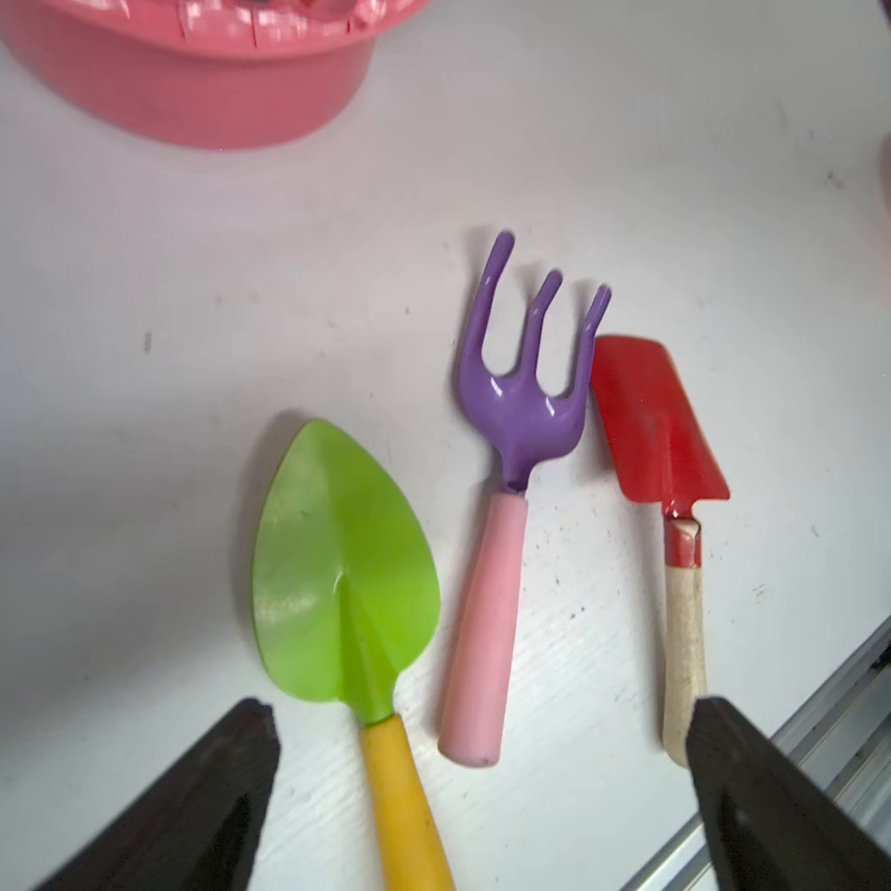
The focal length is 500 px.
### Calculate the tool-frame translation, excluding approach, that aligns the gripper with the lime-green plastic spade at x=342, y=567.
Left 6 centimetres, then down 5 centimetres

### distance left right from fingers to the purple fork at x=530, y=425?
Right 2 centimetres

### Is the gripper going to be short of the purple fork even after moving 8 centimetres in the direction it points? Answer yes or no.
Yes

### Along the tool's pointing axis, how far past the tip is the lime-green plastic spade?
10 centimetres

